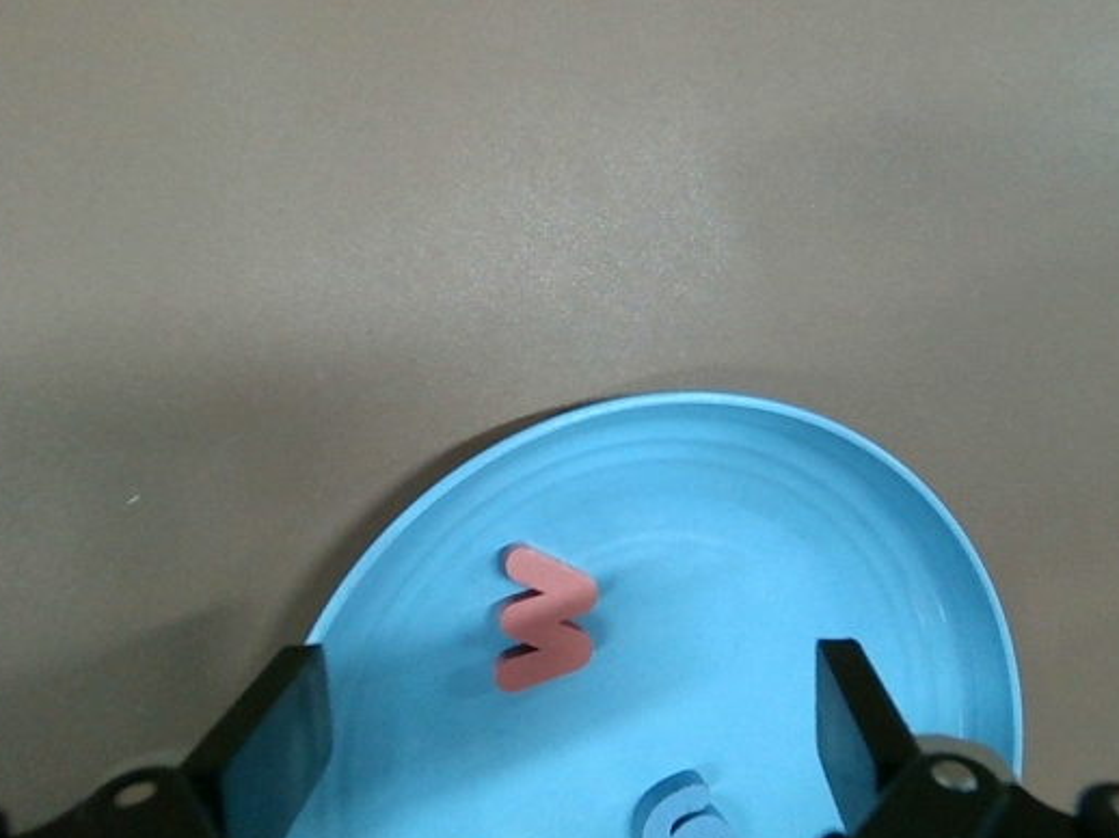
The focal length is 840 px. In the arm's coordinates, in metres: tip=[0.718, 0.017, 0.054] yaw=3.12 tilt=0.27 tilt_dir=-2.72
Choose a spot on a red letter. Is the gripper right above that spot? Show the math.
Red letter: pixel (543, 618)
Spot straight below the gripper: (537, 586)
Error right in the image ≈ 0.001 m
Error up in the image ≈ -0.009 m
Image right, in the arm's axes = (cos(yaw), sin(yaw)) = (cos(3.12), sin(3.12)) = (-1.000, 0.022)
Image up, in the arm's axes = (-sin(yaw), cos(yaw)) = (-0.022, -1.000)
Move = error right × image right + error up × image up = 0.001 × (-1.000, 0.022) + (-0.009) × (-0.022, -1.000) = (-0.001, 0.009) m
Goal = tip + move = (0.718, 0.017) + (-0.001, 0.009) = (0.717, 0.026) m
Length of the move = √((-0.001)² + 0.009²) = 0.009 m
Lined up (within 0.02 m)? 0.009 < 0.02, so yes
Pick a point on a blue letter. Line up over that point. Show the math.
Blue letter: pixel (683, 823)
Spot straight below the gripper: (537, 586)
Error right in the image ≈ 0.038 m
Error up in the image ≈ -0.066 m
Image right, in the arm's axes = (cos(yaw), sin(yaw)) = (cos(3.12), sin(3.12)) = (-1.000, 0.022)
Image up, in the arm's axes = (-sin(yaw), cos(yaw)) = (-0.022, -1.000)
Move = error right × image right + error up × image up = 0.038 × (-1.000, 0.022) + (-0.066) × (-0.022, -1.000) = (-0.037, 0.067) m
Goal = tip + move = (0.718, 0.017) + (-0.037, 0.067) = (0.681, 0.084) m
Length of the move = √((-0.037)² + 0.067²) = 0.077 m
Lined up to begin with (within 0.02 m)? 0.077 ≥ 0.02, so no
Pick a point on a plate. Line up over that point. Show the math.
Plate: pixel (798, 541)
Spot straight below the gripper: (537, 586)
Error right in the image ≈ 0.073 m
Error up in the image ≈ 0.006 m
Image right, in the arm's axes = (cos(yaw), sin(yaw)) = (cos(3.12), sin(3.12)) = (-1.000, 0.022)
Image up, in the arm's axes = (-sin(yaw), cos(yaw)) = (-0.022, -1.000)
Move = error right × image right + error up × image up = 0.073 × (-1.000, 0.022) + 0.006 × (-0.022, -1.000) = (-0.073, -0.004) m
Goal = tip + move = (0.718, 0.017) + (-0.073, -0.004) = (0.645, 0.013) m
Length of the move = √((-0.073)² + (-0.004)²) = 0.073 m
Lined up to begin with (within 0.02 m)? 0.073 ≥ 0.02, so no
